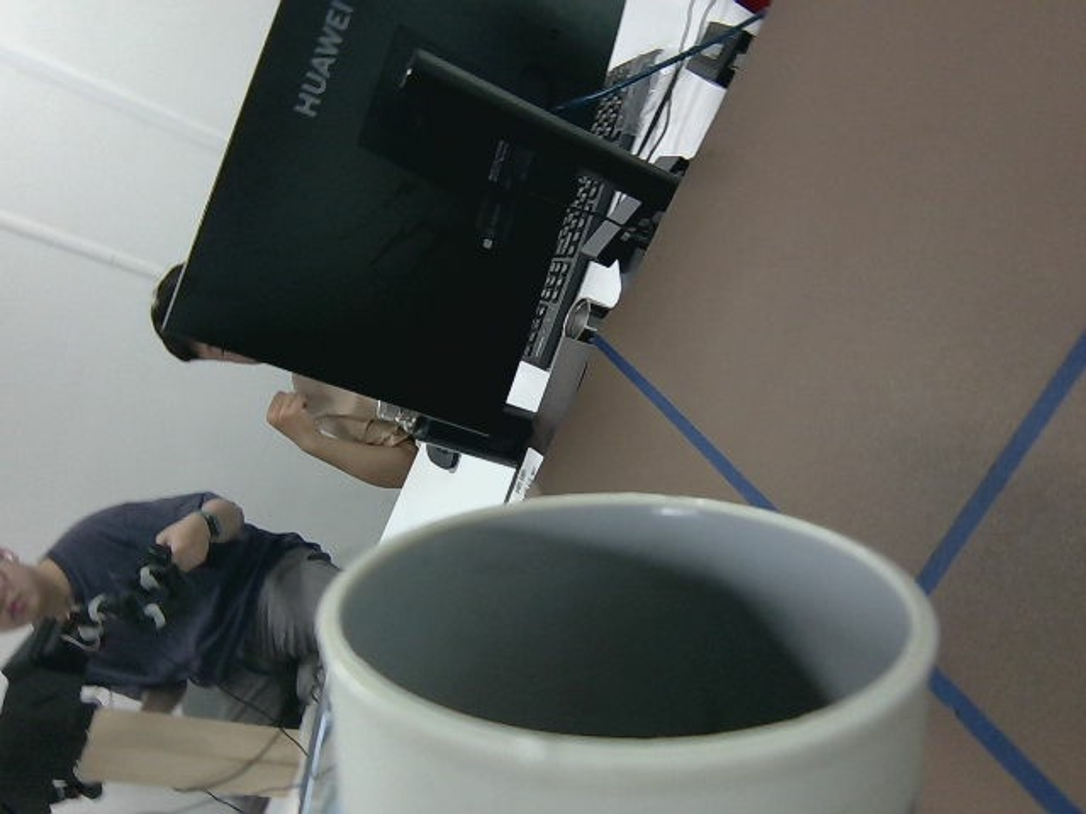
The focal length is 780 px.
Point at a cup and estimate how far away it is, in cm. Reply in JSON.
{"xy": [570, 653], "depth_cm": 14.9}
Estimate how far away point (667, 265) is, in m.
0.647
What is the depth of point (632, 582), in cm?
14.9
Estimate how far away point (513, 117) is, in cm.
68.6
